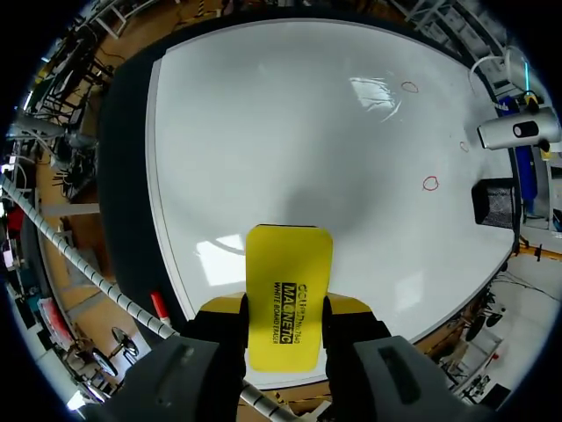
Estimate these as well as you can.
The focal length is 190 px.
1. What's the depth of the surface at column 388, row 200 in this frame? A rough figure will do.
About 19cm
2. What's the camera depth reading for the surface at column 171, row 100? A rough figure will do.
About 18cm
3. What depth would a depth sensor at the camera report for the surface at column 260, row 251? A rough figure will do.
About 9cm
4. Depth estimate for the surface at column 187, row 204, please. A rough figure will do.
About 18cm
